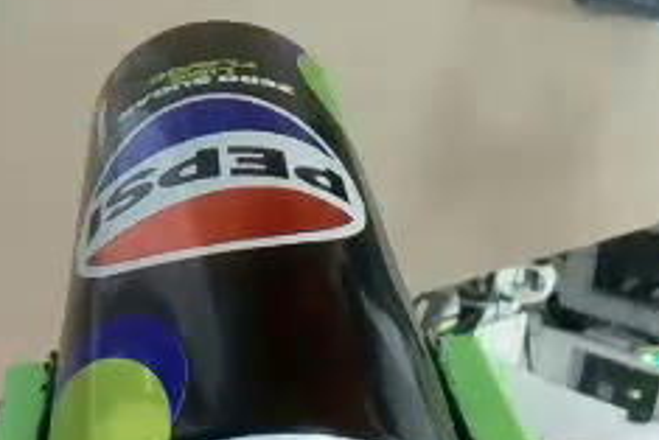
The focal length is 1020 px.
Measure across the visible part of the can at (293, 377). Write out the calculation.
Actual size ≈ 4.5 cm
Endpoints: (57, 381), (435, 375)
Apparent size = √((435 - 57)² + (381 - 375)²) = 378 px
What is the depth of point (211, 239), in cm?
12.6
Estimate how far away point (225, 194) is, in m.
0.134
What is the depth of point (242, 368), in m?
0.105
